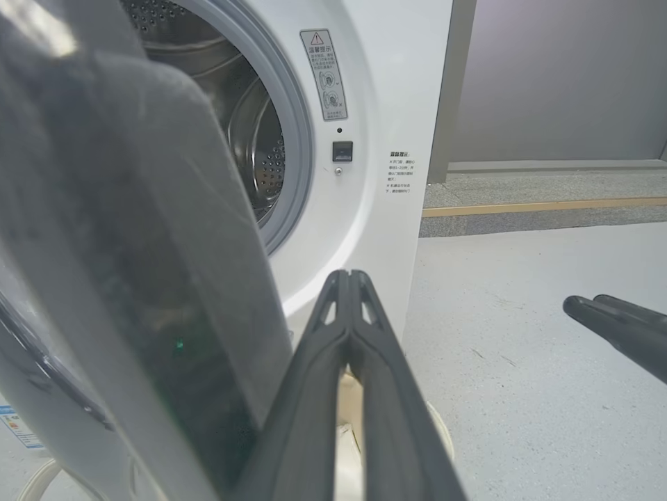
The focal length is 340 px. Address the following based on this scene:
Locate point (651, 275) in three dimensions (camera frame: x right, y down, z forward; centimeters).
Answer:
(101.3, 8.3, 99.5)

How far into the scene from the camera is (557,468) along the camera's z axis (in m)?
0.543

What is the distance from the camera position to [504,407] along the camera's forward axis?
25.34 inches

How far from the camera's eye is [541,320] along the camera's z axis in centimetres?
84.2

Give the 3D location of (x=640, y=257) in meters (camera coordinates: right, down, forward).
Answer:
(1.054, 0.027, 1.075)

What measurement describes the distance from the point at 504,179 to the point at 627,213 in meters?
0.529

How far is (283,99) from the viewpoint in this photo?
1.086 ft

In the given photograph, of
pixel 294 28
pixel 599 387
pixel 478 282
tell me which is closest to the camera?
pixel 294 28

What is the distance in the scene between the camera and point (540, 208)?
1218 mm

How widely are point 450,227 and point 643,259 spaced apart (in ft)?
2.155

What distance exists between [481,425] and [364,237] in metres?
0.459

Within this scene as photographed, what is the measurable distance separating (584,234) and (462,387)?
3.061ft

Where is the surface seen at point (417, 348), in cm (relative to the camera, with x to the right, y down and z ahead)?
(18.9, 22.5, 77.0)

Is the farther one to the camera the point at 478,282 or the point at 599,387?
the point at 478,282

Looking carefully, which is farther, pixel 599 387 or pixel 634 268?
pixel 634 268

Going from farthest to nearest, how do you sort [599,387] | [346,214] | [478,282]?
[478,282]
[599,387]
[346,214]

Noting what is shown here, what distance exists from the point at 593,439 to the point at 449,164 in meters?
1.043

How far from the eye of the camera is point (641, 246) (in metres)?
1.135

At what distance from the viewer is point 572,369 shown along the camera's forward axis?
0.711m

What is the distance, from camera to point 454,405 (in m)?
0.648

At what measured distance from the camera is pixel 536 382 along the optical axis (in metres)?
0.691

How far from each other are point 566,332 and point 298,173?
801mm

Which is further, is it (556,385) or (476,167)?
(476,167)
